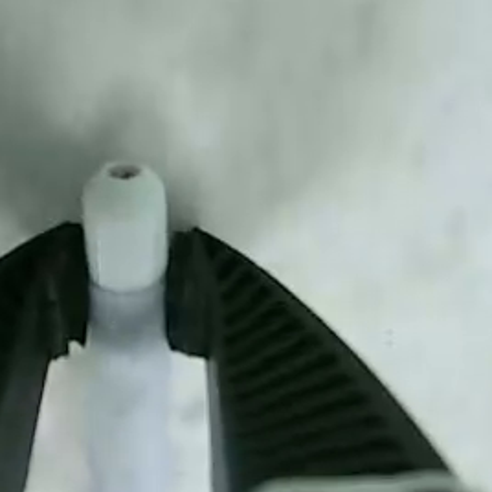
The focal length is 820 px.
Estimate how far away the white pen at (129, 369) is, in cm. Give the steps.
True size ≈ 1.3 cm
Edge pixels: (88, 369), (167, 370)
Size in pixels = √((167 - 88)² + (370 - 369)²) = 79 px
Distance = focal length · true size / size in pixels = 820 · 1.3 / 79 = 13.5 cm
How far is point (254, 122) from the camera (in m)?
0.136
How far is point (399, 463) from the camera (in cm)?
8.5
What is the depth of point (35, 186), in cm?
14.1
